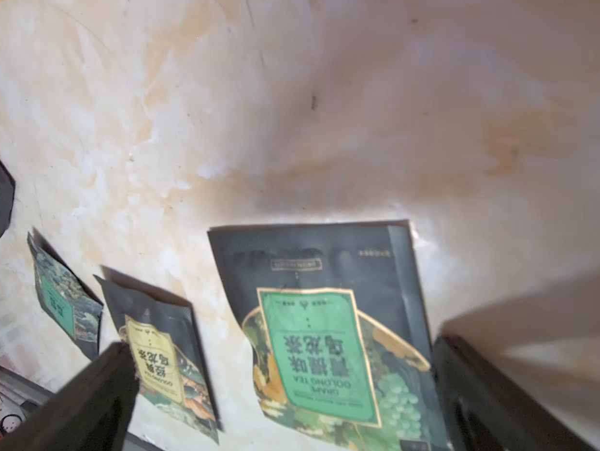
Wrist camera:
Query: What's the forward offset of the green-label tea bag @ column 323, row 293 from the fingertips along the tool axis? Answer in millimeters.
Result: 24 millimeters
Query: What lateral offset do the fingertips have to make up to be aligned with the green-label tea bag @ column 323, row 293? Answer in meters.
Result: Right: 0.014 meters
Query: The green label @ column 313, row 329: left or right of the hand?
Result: Right
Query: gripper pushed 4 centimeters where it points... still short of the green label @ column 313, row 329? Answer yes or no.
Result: No
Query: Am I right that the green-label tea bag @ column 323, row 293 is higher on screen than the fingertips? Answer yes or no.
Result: Yes
